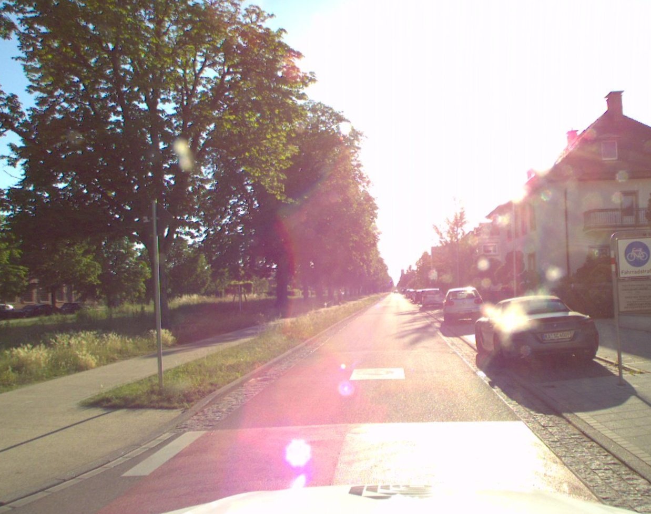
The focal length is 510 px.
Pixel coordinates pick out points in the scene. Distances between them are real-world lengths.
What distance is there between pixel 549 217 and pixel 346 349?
21.4 meters

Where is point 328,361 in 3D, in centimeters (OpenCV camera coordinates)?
(13, 232, 1125)

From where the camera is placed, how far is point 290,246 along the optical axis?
131 feet

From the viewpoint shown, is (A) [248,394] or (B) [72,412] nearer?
(B) [72,412]

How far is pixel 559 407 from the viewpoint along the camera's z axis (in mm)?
6113

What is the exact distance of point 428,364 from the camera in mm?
10258

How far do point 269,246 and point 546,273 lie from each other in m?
19.6

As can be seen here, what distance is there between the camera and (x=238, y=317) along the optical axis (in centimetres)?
2662

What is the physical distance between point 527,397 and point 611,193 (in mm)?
27074

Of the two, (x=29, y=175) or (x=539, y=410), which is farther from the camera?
(x=29, y=175)

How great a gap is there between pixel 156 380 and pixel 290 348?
550 centimetres

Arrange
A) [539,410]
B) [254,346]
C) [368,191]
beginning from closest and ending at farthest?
1. [539,410]
2. [254,346]
3. [368,191]

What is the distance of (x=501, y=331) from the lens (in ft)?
30.4

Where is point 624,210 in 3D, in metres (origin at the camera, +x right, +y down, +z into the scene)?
(17.42, -2.69, 27.96)

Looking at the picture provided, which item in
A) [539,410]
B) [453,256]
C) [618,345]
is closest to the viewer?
[539,410]

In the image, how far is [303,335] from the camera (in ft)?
56.0

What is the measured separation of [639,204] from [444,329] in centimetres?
1826

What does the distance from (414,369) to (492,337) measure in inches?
69.8

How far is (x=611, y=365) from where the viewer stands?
8.41 metres

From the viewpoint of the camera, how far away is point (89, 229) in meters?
18.3

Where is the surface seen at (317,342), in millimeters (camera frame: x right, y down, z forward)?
(-138, 2688, 16142)

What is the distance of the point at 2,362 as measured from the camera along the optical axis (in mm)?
10348

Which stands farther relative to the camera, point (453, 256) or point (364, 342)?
point (453, 256)
